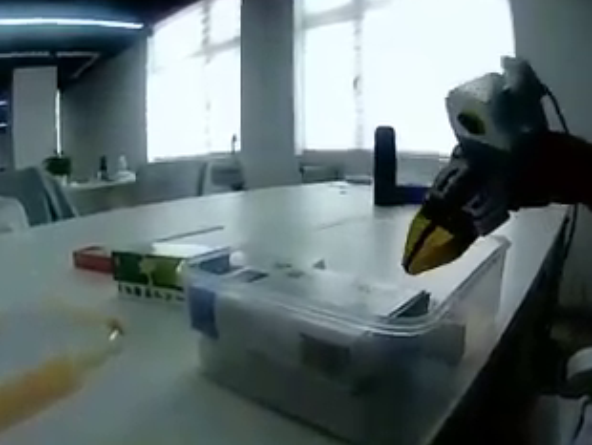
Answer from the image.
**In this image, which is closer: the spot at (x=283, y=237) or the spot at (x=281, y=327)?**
The spot at (x=281, y=327)

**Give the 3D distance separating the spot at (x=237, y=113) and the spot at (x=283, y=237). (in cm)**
308.8 centimeters

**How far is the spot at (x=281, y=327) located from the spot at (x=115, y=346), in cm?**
15.9 centimeters

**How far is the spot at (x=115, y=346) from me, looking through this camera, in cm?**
27.0 centimeters

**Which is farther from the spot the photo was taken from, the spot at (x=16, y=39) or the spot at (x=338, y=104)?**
The spot at (x=16, y=39)

